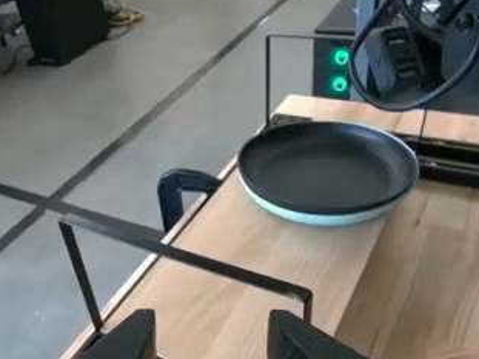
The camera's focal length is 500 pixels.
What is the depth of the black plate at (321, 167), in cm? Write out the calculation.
Actual span ≈ 19.5 cm
Edge pixels: (239, 168), (418, 168)
Span in pixels = 418 - 239 = 179 px
Distance = focal length · actual span / span in pixels = 500 · 19.5 / 179 = 54.5 cm
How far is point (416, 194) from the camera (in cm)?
63.7
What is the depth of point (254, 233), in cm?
55.4
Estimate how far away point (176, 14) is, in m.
4.338
